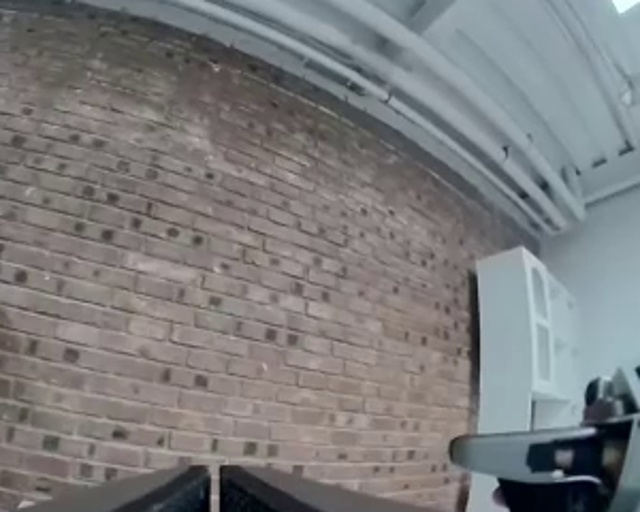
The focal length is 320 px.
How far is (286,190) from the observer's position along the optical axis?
3.927 ft

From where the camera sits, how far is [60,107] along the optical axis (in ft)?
2.582

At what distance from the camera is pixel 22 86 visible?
72.4 cm

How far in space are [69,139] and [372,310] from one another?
121.8 cm

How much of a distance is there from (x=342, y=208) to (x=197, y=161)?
59.7cm

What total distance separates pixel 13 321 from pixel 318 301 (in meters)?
0.944

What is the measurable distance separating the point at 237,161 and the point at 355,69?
0.787 metres

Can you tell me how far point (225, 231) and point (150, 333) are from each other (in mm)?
404

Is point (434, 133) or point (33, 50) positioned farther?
point (434, 133)

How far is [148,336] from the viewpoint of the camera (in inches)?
29.44

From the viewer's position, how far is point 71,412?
56.3 centimetres

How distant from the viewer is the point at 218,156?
1072 mm

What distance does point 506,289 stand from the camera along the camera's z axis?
1540 mm

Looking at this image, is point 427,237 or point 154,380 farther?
point 427,237

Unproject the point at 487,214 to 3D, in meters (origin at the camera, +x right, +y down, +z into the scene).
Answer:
(1.100, -0.283, 2.159)

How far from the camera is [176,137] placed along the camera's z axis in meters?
0.999

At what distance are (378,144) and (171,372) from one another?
143.1 cm

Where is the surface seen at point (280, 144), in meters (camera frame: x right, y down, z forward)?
(-0.140, -0.444, 1.262)

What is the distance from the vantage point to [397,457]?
113.7 centimetres

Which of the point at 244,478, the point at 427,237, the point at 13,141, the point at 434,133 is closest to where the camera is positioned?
the point at 244,478

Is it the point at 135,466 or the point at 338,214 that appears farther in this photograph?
the point at 338,214

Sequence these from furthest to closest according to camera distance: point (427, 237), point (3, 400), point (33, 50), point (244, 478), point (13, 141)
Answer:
1. point (427, 237)
2. point (33, 50)
3. point (13, 141)
4. point (3, 400)
5. point (244, 478)

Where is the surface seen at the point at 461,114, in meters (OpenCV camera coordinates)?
(0.755, -0.728, 1.677)
